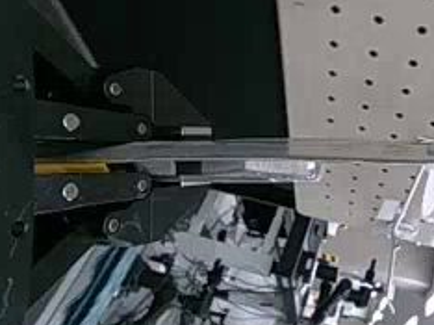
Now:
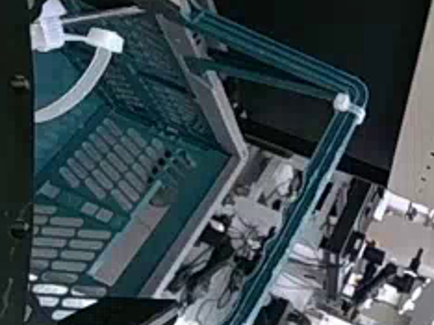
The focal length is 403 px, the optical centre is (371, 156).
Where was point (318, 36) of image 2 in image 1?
[196, 64]
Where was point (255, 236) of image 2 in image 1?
[203, 272]
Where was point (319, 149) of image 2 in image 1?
moved
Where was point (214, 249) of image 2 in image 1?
[155, 293]
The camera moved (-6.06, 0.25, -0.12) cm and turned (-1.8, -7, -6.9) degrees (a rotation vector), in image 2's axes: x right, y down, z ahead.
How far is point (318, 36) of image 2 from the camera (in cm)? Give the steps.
Match in image 1: (196, 64)
Lens distortion: small
Without the rotation = (196, 64) rotated by (1.8, 7, 6.9) degrees = (263, 38)
Parallax in x = 263 - 318 = -55 px
Pixels from centre = 263 - 371 = -108 px
Depth = (focal length * move right - pixels from centre * move ahead) / parallax = (403 * (-6.06) - (-108) * (-0.12)) / (-55) = (-2442.18 - 12.96) / (-55) = -2455.14 / (-55) = 44.6 cm
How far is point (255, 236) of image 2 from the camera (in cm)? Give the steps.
Match in image 1: (203, 272)
Lens distortion: small
Without the rotation = (203, 272) rotated by (1.8, 7, 6.9) degrees = (248, 237)
Parallax in x = 248 - 255 = -7 px, too small to triangulate
Depth: about 257.0 cm
